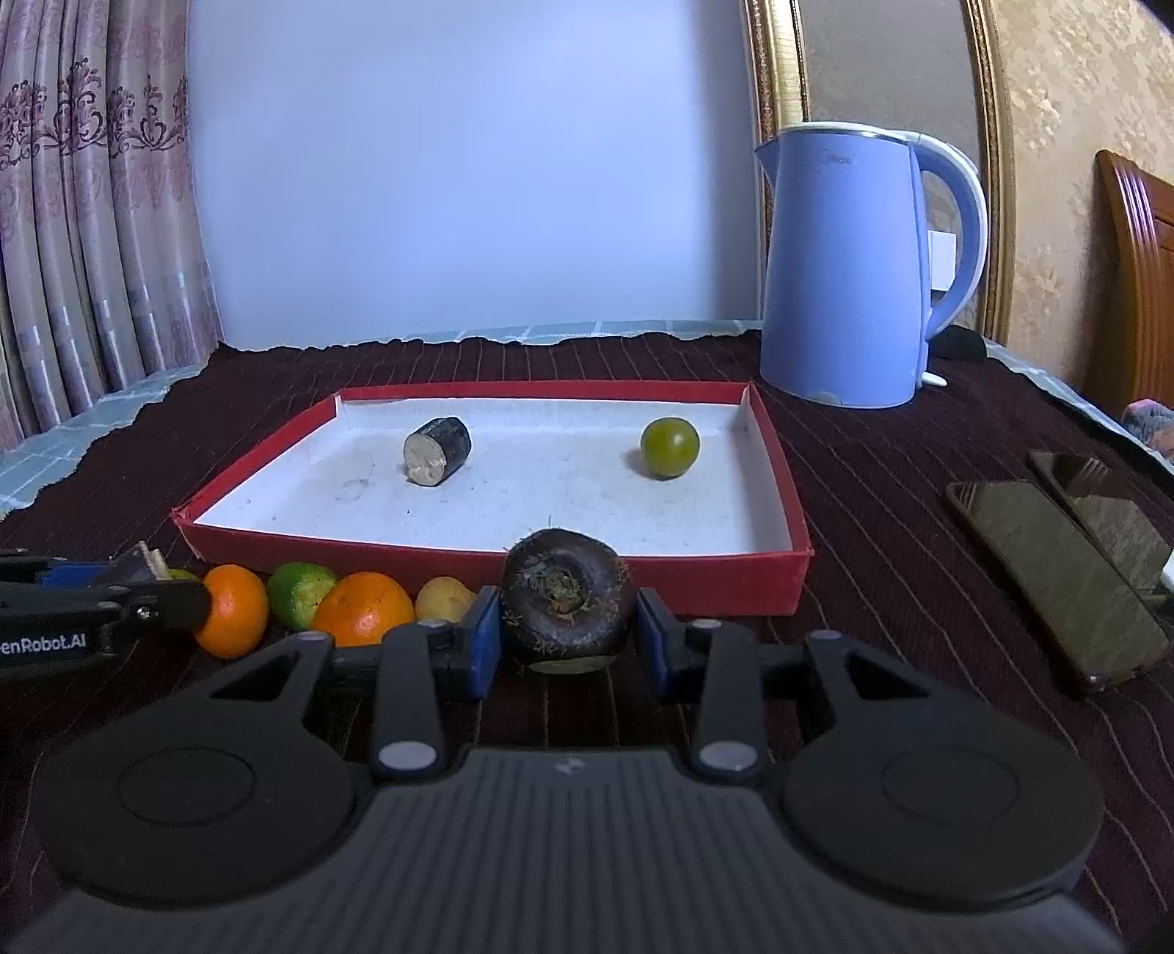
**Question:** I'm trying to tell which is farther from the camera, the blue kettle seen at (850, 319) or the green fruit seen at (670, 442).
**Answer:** blue kettle

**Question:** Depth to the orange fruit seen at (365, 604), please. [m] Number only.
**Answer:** 0.19

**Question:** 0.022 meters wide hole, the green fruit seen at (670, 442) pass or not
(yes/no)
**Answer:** No.

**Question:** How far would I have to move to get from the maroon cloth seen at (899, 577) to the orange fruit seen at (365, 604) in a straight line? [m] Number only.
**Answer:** 0.23

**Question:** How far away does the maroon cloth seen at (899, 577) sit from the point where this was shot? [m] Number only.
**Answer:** 0.22

